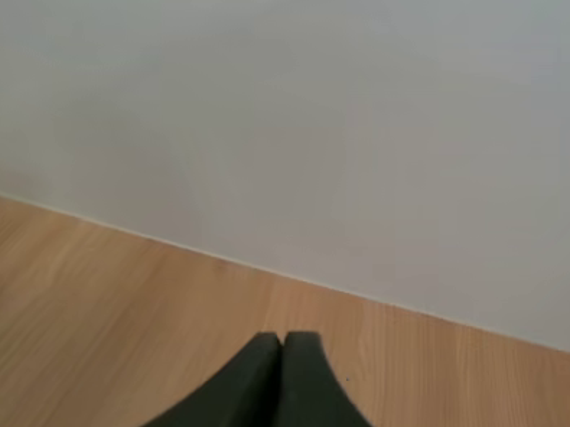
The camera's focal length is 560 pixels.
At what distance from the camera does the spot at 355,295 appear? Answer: about 50.5 cm
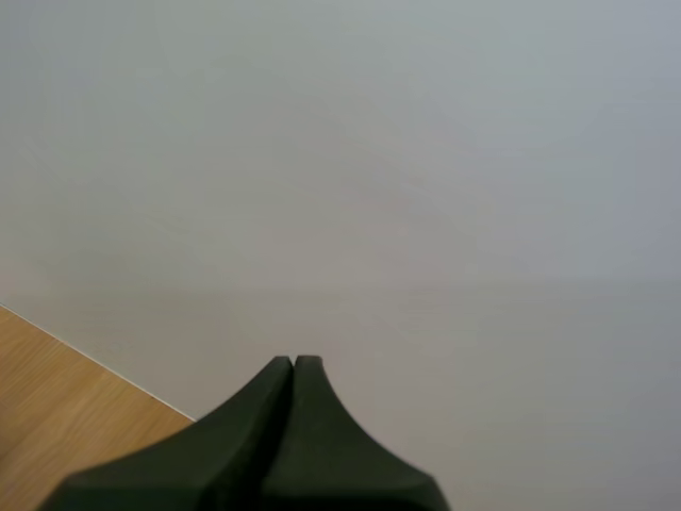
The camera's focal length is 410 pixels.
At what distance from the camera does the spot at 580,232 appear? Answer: about 26.6 cm
